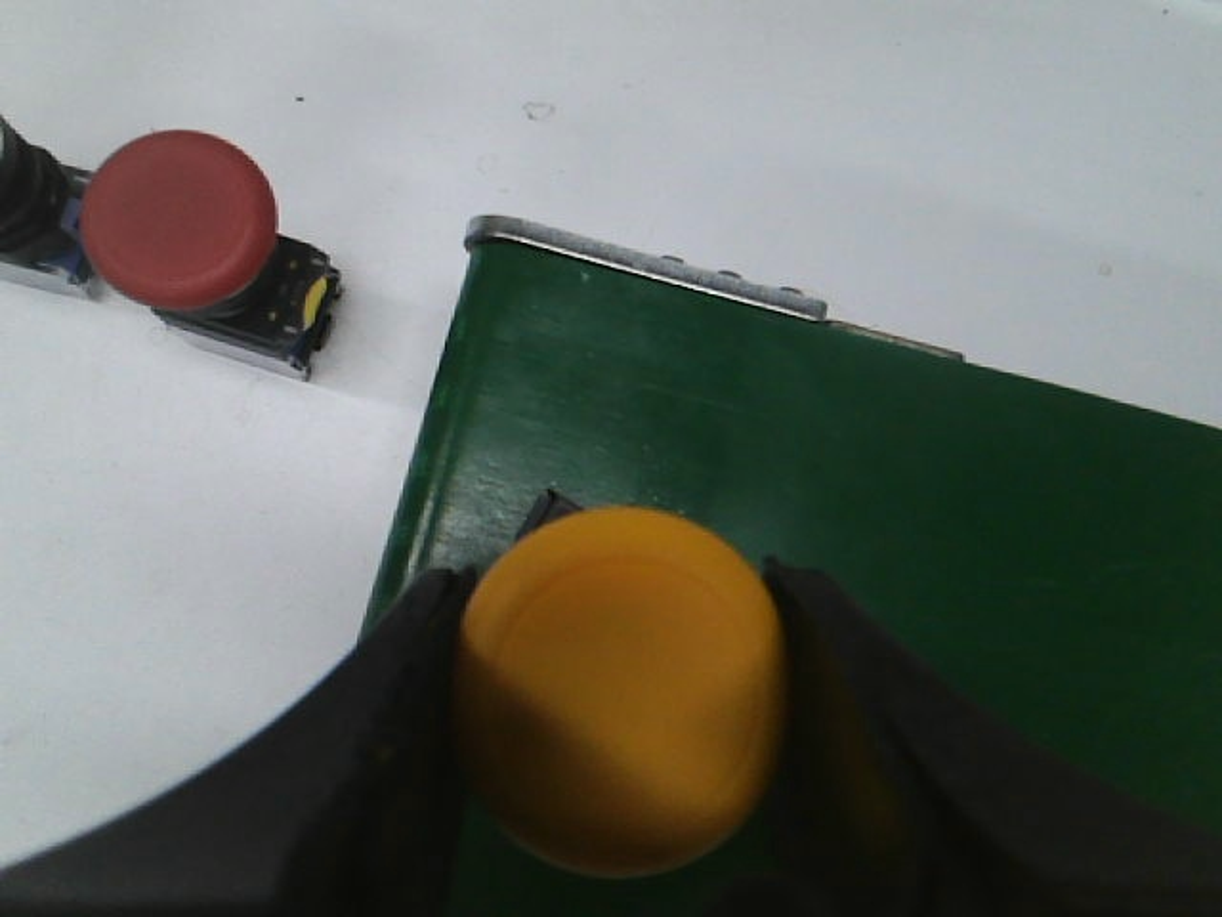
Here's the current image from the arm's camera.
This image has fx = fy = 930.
Tell me the distance from the viewpoint to the yellow button located at (621, 660). [m] Leave out the unit. 0.106
Not the length, the width: how wide is the yellow button located at (621, 660)? [m] Leave out the unit. 0.038
